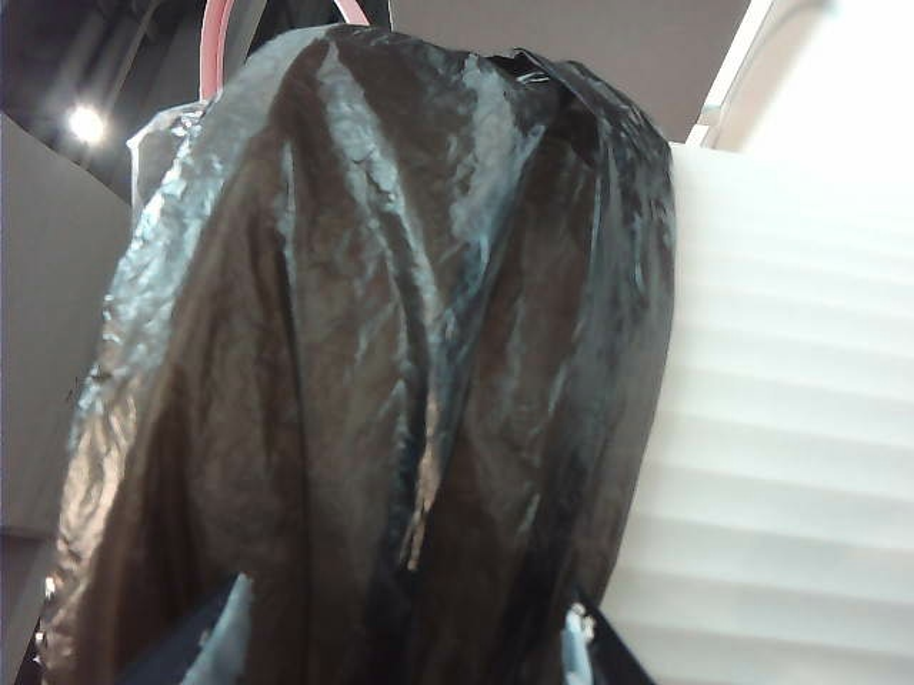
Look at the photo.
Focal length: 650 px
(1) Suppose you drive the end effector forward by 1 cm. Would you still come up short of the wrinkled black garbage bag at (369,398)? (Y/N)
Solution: Y
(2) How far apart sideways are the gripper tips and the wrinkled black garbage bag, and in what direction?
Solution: Estimate: 0.7 cm to the left.
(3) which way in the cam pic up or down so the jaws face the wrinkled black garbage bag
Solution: Go up to aim at the wrinkled black garbage bag.
